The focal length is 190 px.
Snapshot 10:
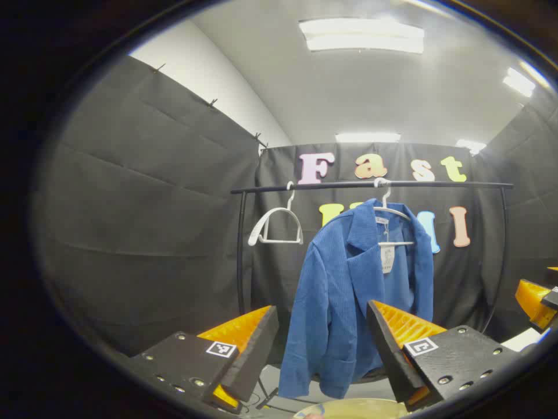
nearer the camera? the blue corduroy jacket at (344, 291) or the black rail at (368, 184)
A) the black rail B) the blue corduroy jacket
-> B
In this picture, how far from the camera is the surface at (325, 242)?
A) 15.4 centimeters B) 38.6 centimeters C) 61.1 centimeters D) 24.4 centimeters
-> B
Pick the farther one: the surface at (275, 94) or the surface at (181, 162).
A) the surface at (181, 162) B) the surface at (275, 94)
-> B
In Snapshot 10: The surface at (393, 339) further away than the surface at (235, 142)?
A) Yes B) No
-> B
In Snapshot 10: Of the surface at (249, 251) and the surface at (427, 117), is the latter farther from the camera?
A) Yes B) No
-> A
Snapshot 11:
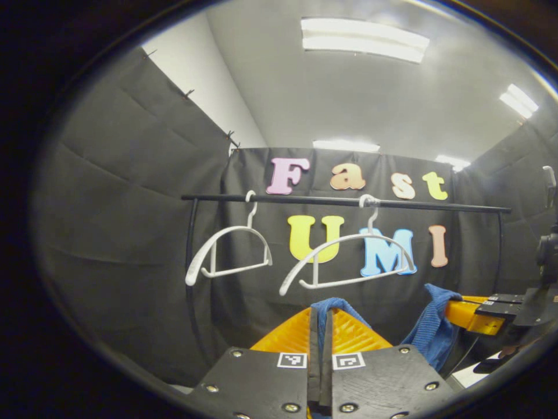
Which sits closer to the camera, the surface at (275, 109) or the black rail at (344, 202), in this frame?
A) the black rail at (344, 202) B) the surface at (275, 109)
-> A
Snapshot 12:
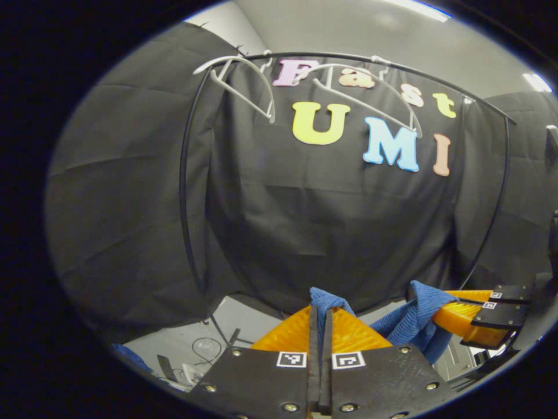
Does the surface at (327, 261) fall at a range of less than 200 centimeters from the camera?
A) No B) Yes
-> B
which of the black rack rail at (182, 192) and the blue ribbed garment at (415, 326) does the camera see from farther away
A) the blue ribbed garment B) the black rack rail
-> B
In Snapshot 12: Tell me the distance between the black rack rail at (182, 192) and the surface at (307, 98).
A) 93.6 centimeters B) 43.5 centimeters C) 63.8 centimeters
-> A
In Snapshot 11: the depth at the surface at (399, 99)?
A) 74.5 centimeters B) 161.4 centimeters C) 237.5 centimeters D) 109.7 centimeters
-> B
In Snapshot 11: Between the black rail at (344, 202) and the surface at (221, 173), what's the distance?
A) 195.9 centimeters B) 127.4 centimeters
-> B
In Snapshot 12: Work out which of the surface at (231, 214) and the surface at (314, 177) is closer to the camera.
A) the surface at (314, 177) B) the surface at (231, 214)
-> A
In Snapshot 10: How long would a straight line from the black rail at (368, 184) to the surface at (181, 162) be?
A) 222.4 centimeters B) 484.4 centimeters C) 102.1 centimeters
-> C
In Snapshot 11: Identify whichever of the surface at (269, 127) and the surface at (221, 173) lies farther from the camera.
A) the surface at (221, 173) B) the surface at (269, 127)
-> B
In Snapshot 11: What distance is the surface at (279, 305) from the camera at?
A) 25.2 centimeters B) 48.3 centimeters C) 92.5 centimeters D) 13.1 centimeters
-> C
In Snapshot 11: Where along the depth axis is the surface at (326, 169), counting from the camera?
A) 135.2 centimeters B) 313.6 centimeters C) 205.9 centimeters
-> A
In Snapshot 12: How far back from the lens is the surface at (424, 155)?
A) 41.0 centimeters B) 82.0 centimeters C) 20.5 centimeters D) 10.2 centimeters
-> B
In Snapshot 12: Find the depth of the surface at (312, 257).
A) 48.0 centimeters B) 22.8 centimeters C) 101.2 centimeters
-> C
